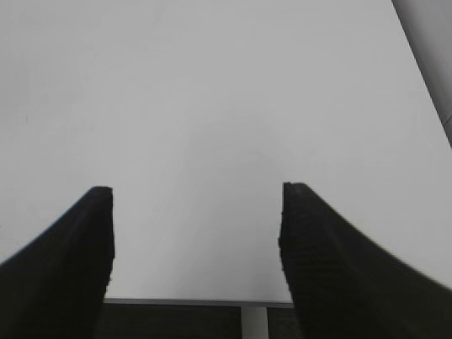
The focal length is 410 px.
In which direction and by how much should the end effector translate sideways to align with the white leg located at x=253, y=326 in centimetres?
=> Right by 5.0 centimeters.
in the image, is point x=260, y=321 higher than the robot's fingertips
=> No.
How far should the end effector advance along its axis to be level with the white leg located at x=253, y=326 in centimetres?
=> 16.5 centimeters.
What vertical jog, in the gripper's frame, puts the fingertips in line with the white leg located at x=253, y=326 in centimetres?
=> Down by 24.2 centimeters.
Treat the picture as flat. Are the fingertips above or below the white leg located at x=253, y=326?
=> Above.
